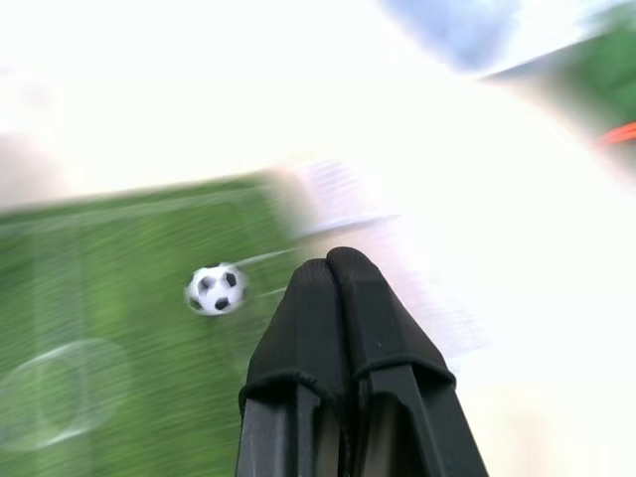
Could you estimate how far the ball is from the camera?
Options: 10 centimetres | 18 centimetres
18 centimetres

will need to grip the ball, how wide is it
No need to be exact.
3 centimetres

